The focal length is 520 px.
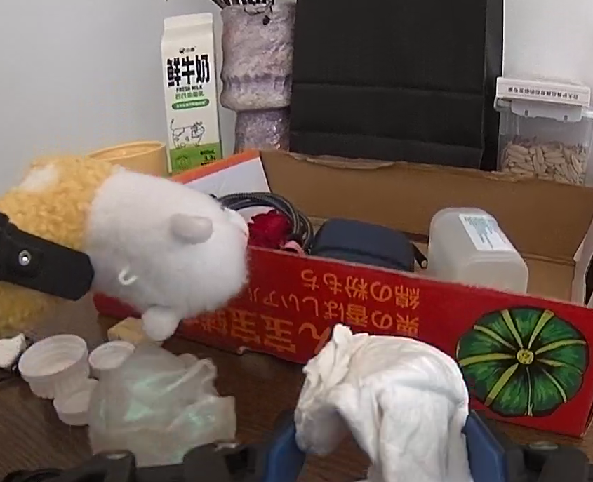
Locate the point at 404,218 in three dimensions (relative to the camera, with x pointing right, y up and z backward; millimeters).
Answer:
(95, 20, -456)

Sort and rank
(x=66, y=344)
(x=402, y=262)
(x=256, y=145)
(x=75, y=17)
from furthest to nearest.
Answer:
(x=75, y=17) > (x=256, y=145) > (x=402, y=262) > (x=66, y=344)

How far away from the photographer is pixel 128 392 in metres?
0.178

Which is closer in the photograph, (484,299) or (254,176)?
(484,299)

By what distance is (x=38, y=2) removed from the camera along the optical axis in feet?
3.455

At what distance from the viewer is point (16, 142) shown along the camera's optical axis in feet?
4.086

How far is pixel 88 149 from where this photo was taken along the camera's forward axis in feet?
3.577

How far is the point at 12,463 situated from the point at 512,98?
20.60 inches

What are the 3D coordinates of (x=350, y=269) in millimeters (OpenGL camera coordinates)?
(24, -13, -234)

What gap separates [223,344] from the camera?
0.297 m

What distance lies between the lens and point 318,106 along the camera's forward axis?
654mm

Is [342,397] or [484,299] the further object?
[484,299]

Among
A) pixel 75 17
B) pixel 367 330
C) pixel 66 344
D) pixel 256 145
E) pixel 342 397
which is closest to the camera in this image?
pixel 342 397

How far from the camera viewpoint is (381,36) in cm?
58.4

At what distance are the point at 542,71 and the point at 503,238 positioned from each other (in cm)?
43.5

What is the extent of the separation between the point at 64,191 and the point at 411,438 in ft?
0.532

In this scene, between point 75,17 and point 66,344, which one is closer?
point 66,344

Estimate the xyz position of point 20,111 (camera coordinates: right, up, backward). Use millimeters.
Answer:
(-728, 347, -1200)

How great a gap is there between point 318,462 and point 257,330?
3.42 inches

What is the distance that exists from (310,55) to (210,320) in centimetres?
45.1

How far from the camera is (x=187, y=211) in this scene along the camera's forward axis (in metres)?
0.187

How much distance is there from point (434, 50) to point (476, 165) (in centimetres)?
14.1

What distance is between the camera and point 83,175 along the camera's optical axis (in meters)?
0.202
